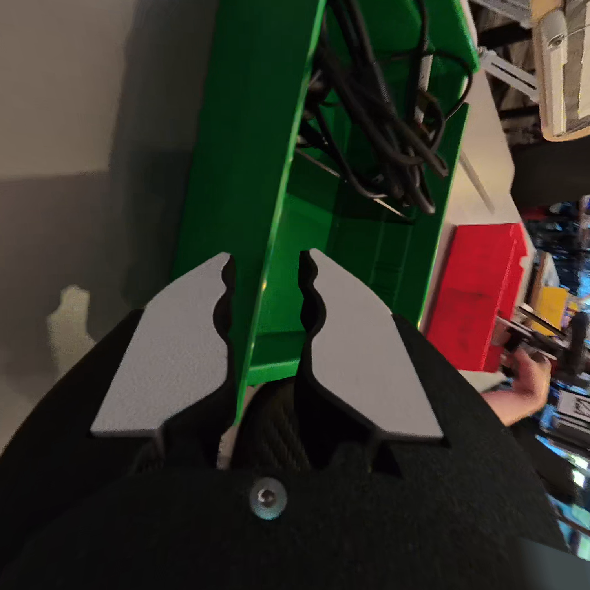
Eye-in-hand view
Pixel (324, 196) appears at a camera distance of 31.1 cm.
Relative to pixel (335, 428), pixel (279, 155) is further back by 6.6 cm.
The camera is separated from pixel (276, 543) by 4.7 cm.
